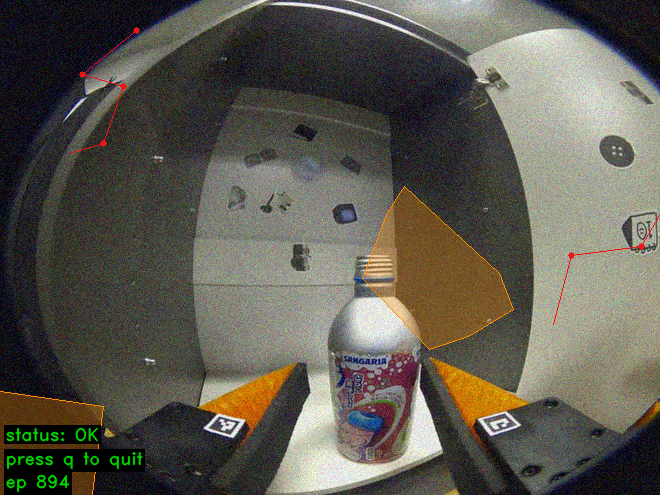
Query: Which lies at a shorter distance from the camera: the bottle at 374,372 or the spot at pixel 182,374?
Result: The bottle at 374,372, by the look of it.
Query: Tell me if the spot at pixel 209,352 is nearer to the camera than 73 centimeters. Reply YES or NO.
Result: YES
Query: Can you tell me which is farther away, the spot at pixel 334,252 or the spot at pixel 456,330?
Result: The spot at pixel 334,252 is further away.
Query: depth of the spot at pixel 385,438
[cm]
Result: The camera is 12 centimeters from the spot at pixel 385,438.
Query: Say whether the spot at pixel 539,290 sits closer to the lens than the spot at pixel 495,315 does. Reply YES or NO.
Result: YES
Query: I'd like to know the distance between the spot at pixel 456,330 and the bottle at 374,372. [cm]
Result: Roughly 23 centimeters.
